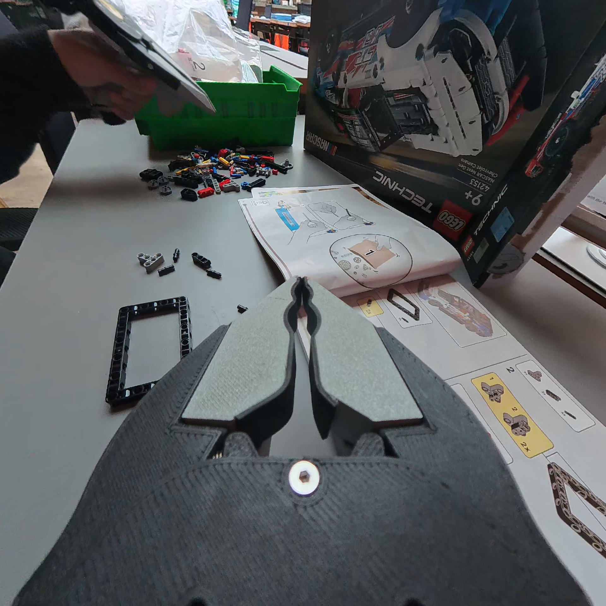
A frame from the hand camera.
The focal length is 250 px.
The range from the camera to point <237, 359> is 8.1cm.
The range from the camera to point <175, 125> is 45.4cm.
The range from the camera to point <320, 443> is 17.1cm.
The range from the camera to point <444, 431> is 6.2cm.
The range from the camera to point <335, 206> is 37.7cm.
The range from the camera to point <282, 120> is 49.8cm.
